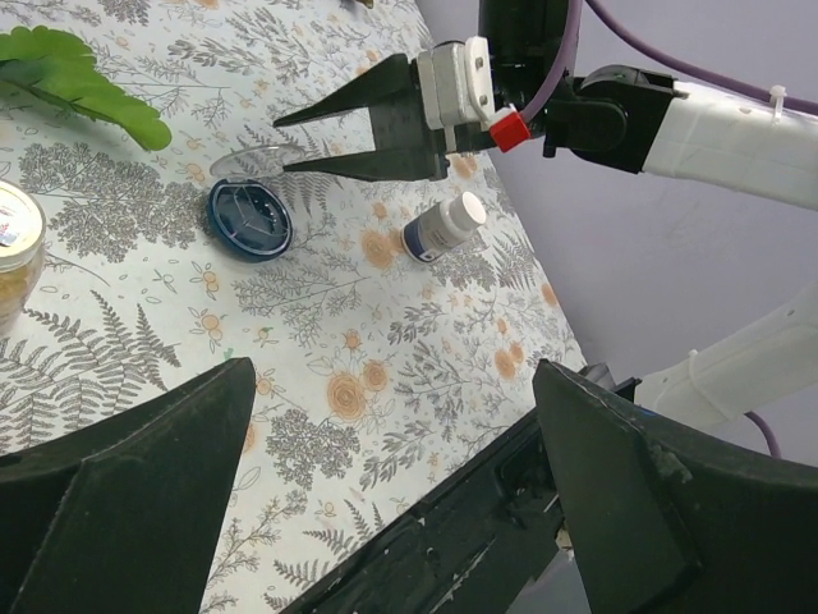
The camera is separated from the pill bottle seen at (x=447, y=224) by 0.521 meters.
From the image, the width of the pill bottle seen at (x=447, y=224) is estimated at 0.047 meters.
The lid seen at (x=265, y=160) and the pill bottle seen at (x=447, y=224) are 0.191 meters apart.
